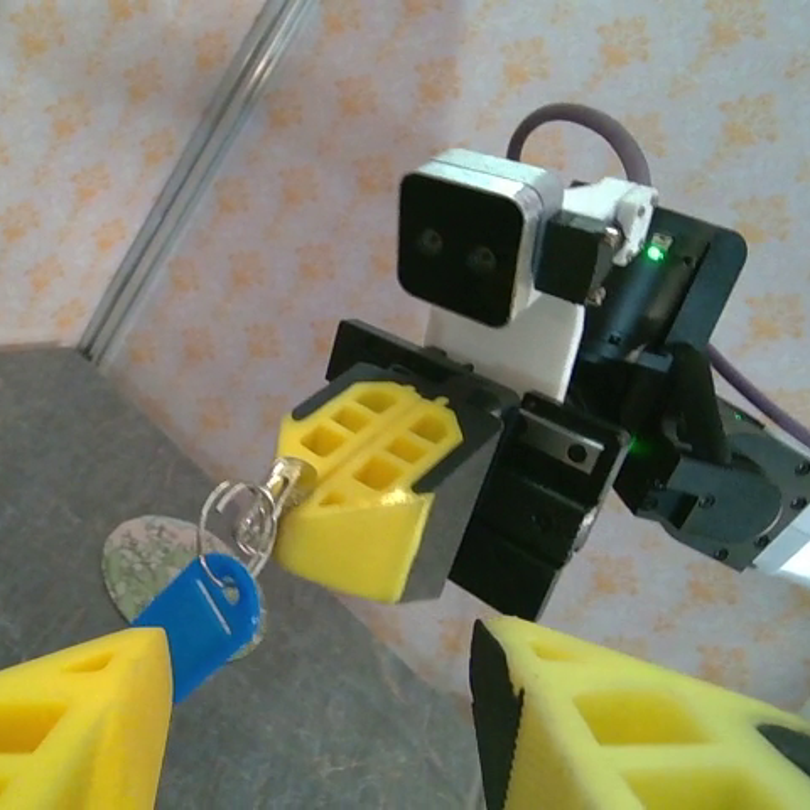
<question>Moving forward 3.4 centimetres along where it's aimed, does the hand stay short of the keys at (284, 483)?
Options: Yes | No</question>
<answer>Yes</answer>
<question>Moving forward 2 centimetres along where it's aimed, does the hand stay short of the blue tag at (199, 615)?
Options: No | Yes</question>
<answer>Yes</answer>
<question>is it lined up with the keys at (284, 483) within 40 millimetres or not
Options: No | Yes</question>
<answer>Yes</answer>
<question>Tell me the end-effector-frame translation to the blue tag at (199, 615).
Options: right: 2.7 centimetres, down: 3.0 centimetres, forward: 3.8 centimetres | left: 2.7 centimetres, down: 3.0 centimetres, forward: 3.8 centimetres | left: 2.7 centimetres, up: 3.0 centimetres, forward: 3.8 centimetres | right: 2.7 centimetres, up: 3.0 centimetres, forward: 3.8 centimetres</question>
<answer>left: 2.7 centimetres, down: 3.0 centimetres, forward: 3.8 centimetres</answer>
